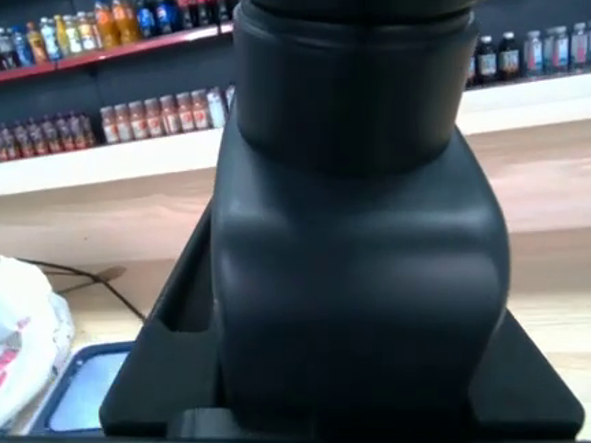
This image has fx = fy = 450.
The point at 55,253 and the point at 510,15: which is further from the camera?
point at 510,15
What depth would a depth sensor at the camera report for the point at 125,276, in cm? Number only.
63.5
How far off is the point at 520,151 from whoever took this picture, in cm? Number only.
47.7
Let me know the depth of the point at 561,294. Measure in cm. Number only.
43.9
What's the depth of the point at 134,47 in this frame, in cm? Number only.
195.8
